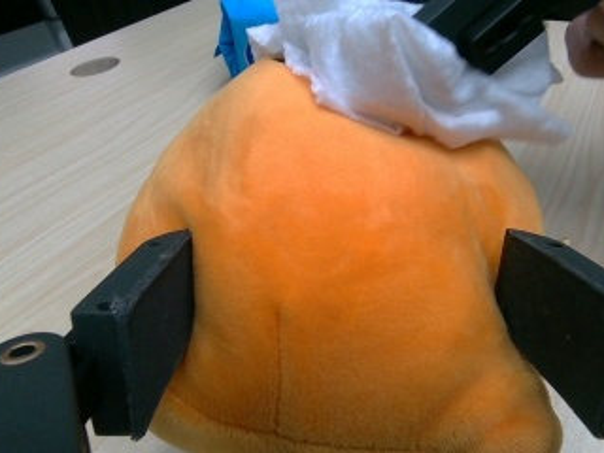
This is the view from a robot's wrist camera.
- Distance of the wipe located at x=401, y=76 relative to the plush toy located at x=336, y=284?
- 5.3 centimetres
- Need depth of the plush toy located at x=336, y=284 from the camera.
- 7.6 centimetres
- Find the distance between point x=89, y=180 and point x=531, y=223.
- 25.8 centimetres
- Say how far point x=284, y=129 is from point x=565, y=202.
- 18.1 centimetres
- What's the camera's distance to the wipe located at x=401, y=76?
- 9.7 centimetres
